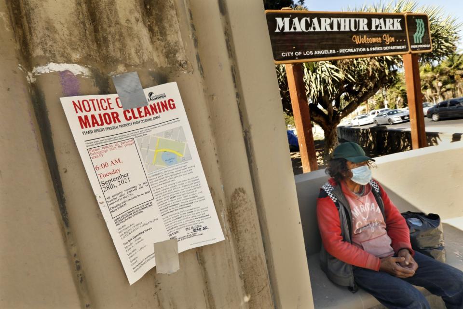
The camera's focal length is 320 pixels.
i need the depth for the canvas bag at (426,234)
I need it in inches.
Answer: 78.3 in
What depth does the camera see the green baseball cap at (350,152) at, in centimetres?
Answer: 197.1 cm
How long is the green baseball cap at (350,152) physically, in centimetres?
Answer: 25.3 cm
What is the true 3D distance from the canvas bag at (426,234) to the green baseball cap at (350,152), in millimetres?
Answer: 692 mm
